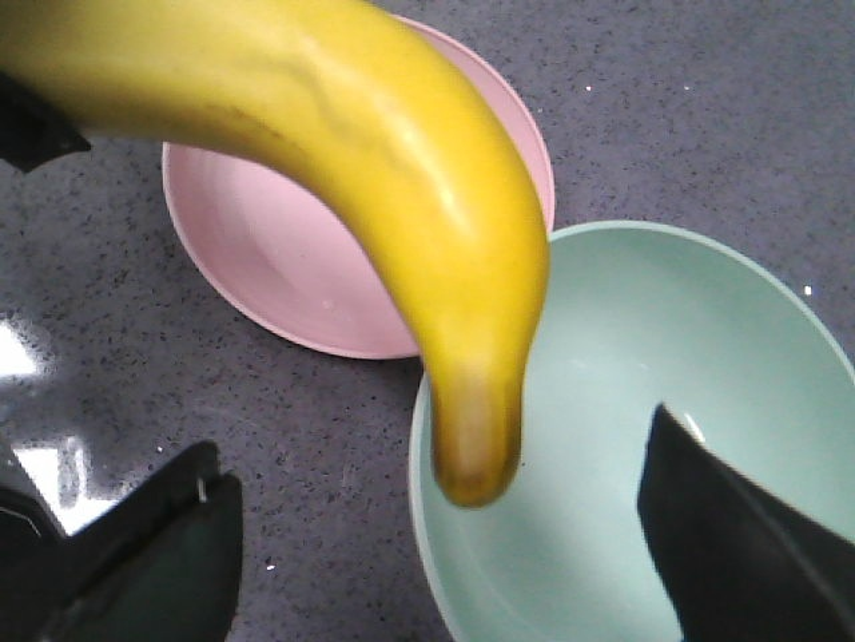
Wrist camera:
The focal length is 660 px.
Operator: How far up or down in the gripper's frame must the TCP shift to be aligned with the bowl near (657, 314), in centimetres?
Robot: It's 4.3 centimetres down in the gripper's frame.
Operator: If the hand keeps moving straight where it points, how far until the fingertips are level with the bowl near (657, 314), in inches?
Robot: 7.6 inches more.
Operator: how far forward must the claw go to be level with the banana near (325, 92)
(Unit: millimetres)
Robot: Close to 32 millimetres.
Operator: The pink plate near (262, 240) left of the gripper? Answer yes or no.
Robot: yes
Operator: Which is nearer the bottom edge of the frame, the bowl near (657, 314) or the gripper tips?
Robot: The gripper tips are closer to the bottom edge than the bowl near (657, 314).
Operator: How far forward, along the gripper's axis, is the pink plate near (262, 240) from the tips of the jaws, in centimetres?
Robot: The pink plate near (262, 240): 22.1 centimetres.
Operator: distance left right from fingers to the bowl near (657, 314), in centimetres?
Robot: Should be 10.6 centimetres to the right.
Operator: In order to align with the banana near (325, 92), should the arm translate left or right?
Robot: I'd say left.
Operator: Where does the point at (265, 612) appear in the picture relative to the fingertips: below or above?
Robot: The point at (265, 612) appears below the fingertips in the picture.
